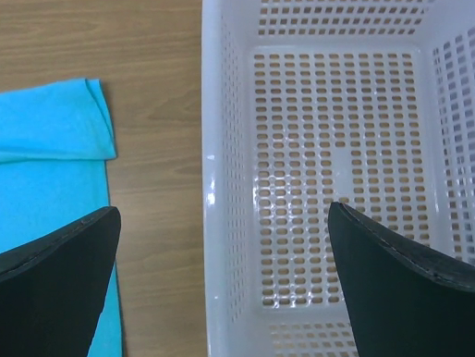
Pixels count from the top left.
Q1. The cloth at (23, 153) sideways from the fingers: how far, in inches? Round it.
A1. 8 in to the left.

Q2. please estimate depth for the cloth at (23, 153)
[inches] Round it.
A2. 14 in.

